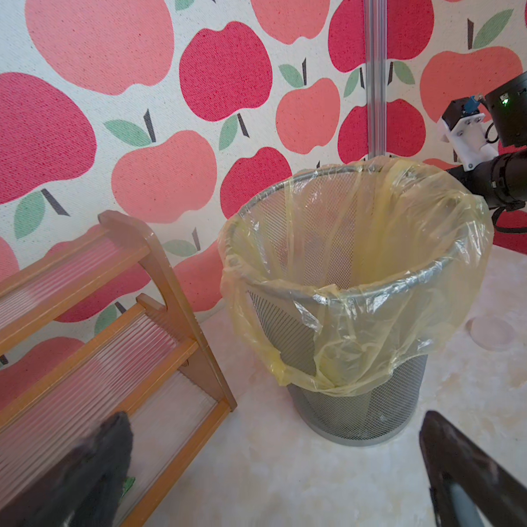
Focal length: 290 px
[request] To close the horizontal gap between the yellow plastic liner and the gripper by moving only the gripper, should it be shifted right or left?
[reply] Right.
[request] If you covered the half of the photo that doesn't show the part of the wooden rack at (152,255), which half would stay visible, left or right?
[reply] Left.
